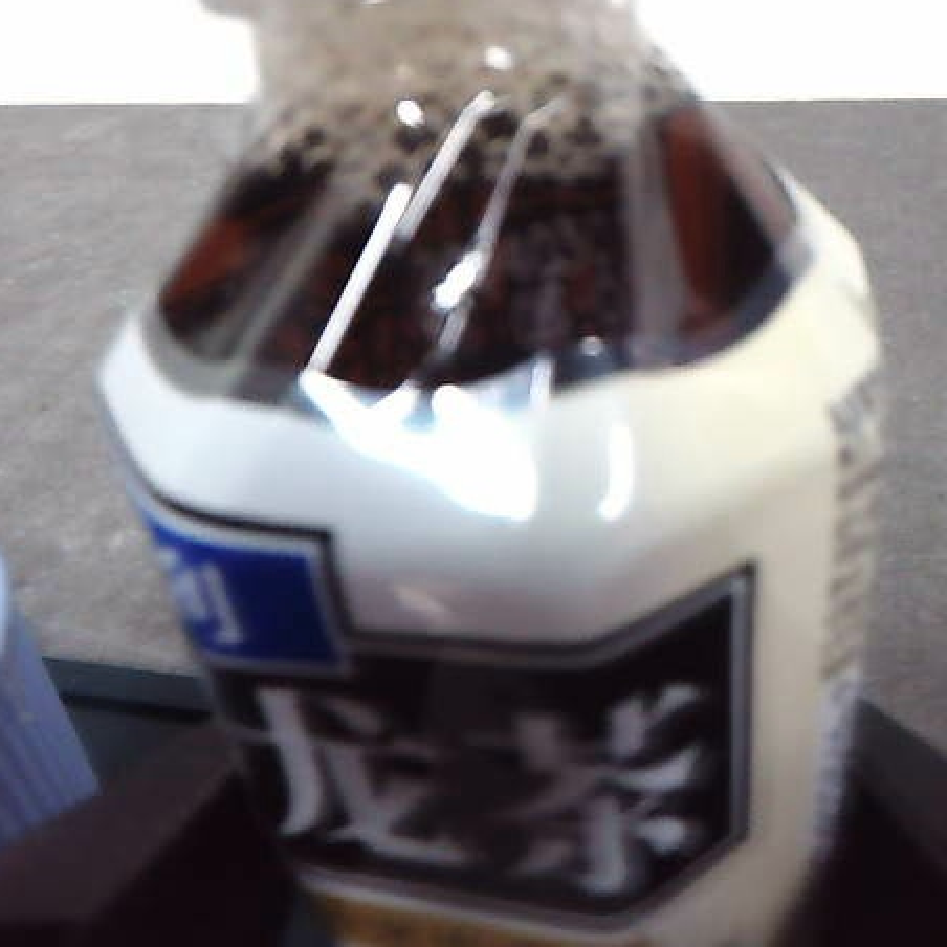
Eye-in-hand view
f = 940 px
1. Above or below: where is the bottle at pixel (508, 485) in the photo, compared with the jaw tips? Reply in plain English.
The bottle at pixel (508, 485) appears above the jaw tips in the photo.
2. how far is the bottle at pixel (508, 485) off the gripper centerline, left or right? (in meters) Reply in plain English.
Close to 0.003 m to the left.
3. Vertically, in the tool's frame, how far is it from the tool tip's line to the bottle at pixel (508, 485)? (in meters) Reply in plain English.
Looks like 0.048 m up.
